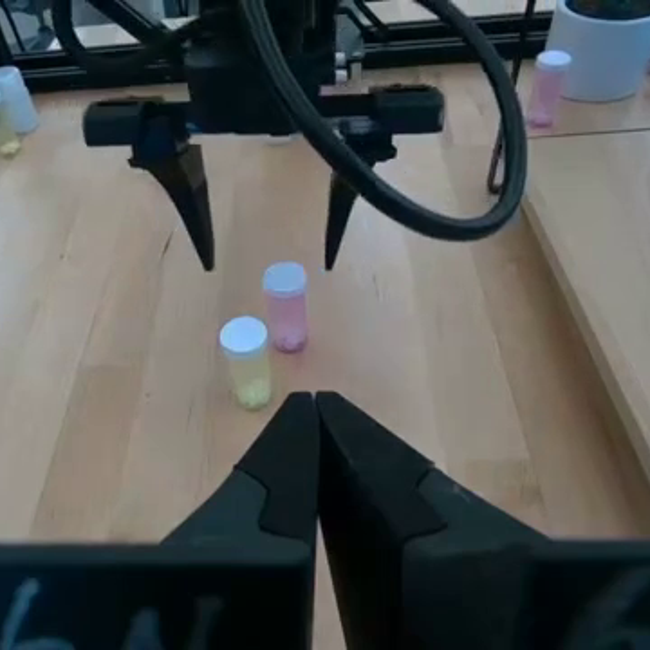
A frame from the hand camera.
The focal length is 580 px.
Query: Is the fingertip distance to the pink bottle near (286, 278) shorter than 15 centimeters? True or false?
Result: False.
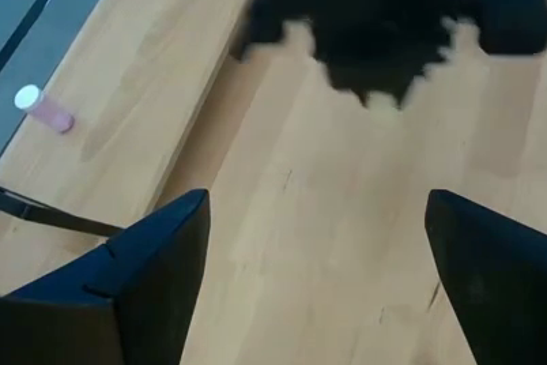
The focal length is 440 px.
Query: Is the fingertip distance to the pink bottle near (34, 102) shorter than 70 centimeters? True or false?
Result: True.
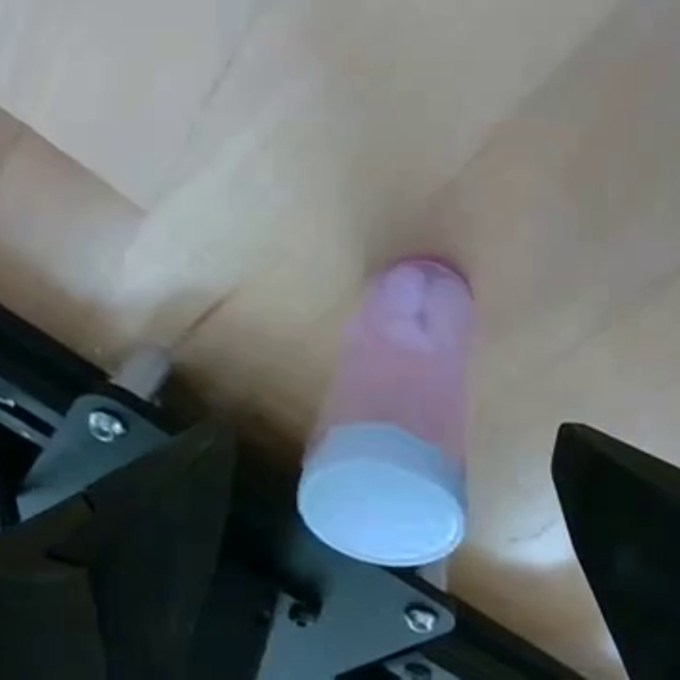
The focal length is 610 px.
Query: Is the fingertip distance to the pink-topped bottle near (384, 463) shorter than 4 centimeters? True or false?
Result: True.
